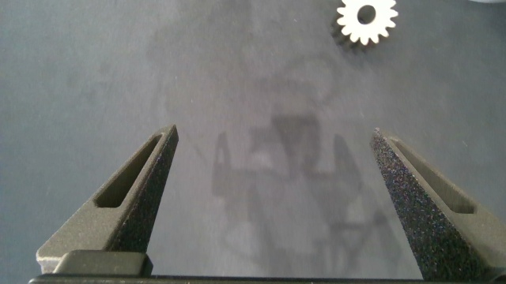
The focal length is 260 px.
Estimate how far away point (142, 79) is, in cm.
23.4
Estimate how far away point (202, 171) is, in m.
0.24
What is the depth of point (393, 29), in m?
0.21
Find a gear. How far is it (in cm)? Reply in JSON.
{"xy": [364, 30], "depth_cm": 18.9}
